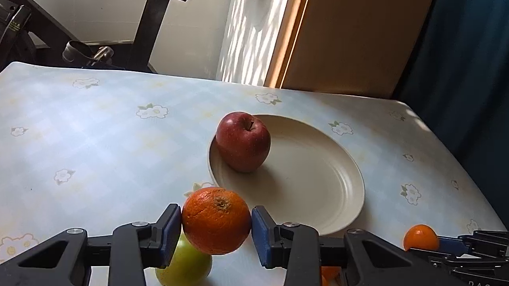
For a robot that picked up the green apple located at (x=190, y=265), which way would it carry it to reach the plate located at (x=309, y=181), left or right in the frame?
Right.
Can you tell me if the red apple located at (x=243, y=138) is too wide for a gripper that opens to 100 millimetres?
No.
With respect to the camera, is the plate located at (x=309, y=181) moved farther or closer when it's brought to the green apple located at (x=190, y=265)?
Closer.
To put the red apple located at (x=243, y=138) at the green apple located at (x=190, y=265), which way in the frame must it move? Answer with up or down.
Down.
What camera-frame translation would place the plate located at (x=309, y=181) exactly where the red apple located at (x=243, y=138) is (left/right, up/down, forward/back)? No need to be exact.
86 millimetres to the left, then 52 millimetres up, then 37 millimetres back.
